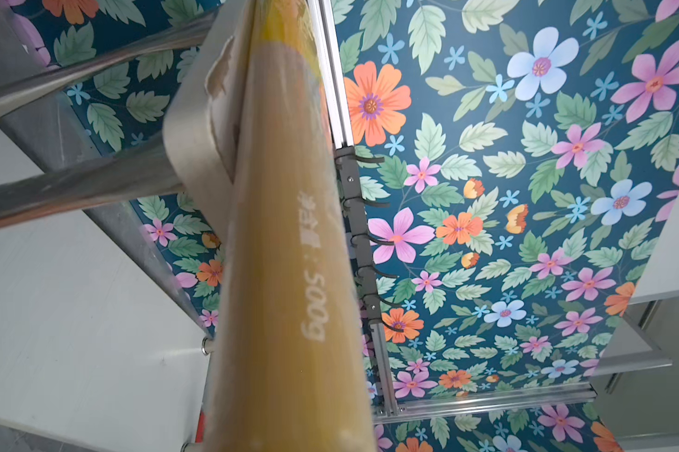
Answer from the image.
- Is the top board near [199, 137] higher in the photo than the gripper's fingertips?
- Yes.
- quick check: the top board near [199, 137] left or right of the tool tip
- Left.
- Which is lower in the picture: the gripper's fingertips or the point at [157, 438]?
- The point at [157, 438].
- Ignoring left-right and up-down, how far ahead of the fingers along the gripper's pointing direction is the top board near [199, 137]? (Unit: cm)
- 3.0cm.
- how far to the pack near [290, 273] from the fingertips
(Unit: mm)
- 48mm.
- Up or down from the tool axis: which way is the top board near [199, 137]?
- Up.
